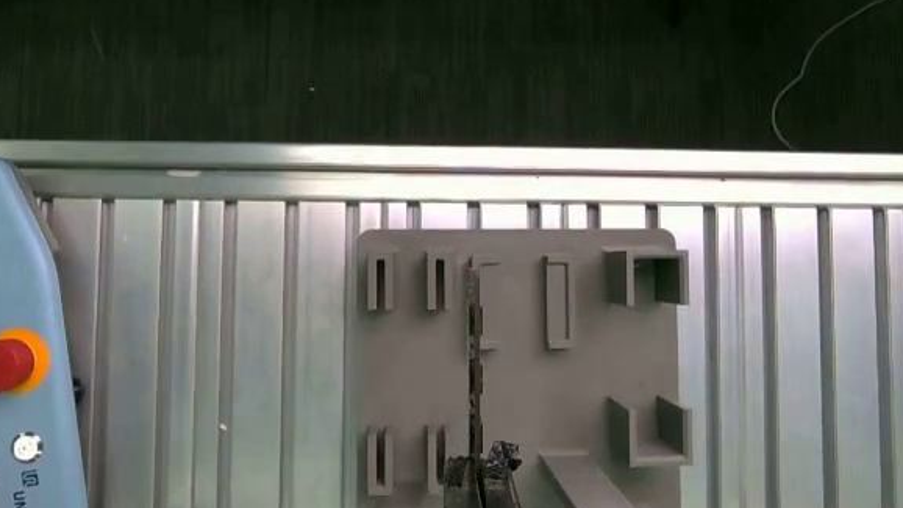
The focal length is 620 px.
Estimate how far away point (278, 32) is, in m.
1.23
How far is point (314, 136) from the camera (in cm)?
122.1
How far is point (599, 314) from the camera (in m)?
0.40
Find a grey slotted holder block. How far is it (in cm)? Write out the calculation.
Location: (580, 341)
Opposite edges: (355, 385), (677, 380)
Apparent size = √((677 - 355)² + (385 - 380)²) = 322 px
Physical size ≈ 20.7 cm
Distance = focal length · physical size / apparent size = 620 · 20.7 / 322 = 39.9 cm
